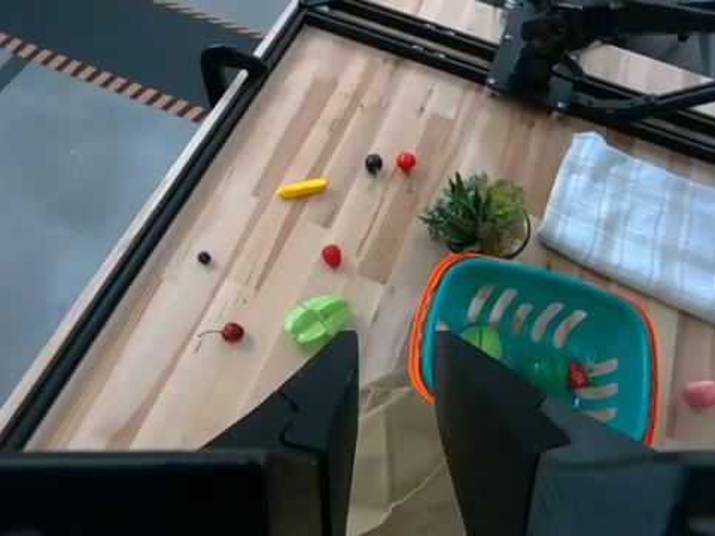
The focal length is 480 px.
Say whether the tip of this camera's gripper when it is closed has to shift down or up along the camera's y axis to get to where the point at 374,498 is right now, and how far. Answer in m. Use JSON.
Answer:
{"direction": "down", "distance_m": 0.195}

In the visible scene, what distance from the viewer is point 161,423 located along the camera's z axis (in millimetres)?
503

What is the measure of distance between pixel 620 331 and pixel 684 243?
21.2 cm

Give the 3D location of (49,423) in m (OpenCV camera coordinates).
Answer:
(-0.317, 0.160, 0.491)

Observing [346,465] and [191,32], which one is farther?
[191,32]

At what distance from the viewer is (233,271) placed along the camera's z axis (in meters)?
0.583

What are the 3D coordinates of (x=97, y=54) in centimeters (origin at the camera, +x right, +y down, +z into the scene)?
(-102.6, -84.4, 189.6)

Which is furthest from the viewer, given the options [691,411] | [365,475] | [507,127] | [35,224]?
[35,224]

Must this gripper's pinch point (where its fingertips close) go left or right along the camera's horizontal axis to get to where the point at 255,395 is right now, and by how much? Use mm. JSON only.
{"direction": "left", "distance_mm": 121}

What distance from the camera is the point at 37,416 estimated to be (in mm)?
486

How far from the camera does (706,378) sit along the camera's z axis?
0.571 metres

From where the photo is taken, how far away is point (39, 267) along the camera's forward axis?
1.496 meters

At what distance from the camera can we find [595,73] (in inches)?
30.08

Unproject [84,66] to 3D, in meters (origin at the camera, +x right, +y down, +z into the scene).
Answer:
(-1.061, -0.784, 1.864)

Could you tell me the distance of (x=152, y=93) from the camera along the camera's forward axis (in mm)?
1831

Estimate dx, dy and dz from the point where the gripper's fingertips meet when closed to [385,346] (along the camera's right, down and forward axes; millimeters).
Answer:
(21, 70, 449)

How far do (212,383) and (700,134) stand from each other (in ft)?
2.589

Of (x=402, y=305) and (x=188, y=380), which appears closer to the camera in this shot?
(x=188, y=380)

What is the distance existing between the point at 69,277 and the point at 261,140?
1.137m

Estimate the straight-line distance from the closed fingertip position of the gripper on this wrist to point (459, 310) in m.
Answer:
0.440

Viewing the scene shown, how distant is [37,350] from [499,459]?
164.0 cm

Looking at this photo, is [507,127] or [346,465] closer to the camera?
[346,465]

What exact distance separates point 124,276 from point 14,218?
52.25 inches

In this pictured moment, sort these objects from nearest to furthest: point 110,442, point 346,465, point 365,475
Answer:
point 346,465 < point 365,475 < point 110,442

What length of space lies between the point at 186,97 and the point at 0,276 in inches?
34.93

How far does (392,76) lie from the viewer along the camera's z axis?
74.6 cm

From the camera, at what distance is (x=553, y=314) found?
0.549 meters
